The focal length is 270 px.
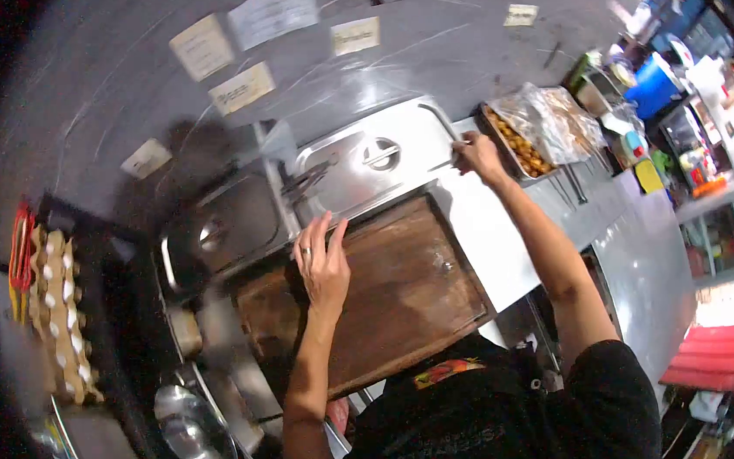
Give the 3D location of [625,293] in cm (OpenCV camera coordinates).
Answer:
(76.9, 19.1, 49.5)

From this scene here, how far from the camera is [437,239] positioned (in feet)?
1.76

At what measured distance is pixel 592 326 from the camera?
19.6 cm

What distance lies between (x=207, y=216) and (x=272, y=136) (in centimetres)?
19.5

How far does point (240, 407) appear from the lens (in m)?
0.45

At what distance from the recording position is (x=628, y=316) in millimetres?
474

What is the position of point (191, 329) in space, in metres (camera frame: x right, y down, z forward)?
(-0.422, 0.231, 0.498)

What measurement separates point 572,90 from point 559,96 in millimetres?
55

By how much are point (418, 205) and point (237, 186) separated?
370mm

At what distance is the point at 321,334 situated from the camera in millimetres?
378

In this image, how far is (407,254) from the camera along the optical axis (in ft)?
1.79

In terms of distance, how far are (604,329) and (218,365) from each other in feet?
2.30

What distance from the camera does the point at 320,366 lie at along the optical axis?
0.37 metres

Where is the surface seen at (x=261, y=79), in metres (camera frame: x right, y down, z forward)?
(-0.150, -0.207, 0.306)

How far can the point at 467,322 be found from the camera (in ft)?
1.58

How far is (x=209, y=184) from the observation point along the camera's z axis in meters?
0.44
